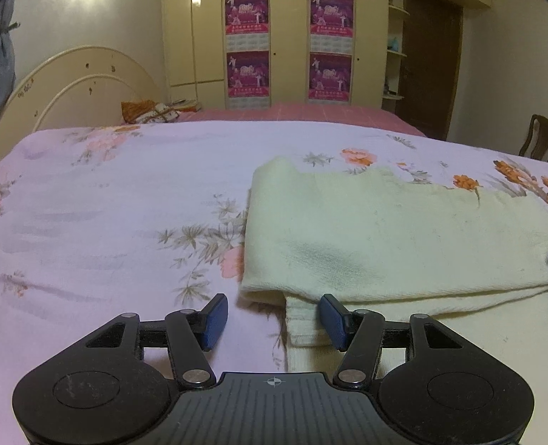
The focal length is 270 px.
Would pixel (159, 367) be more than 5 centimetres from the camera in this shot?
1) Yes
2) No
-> 1
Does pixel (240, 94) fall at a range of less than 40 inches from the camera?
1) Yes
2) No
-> 2
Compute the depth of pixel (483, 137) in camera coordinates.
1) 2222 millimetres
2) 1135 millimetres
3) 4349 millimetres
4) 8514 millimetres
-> 1
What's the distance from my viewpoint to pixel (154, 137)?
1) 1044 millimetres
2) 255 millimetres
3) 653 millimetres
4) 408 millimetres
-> 4
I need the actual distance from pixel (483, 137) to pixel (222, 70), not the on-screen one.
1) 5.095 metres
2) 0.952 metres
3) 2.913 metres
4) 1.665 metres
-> 3
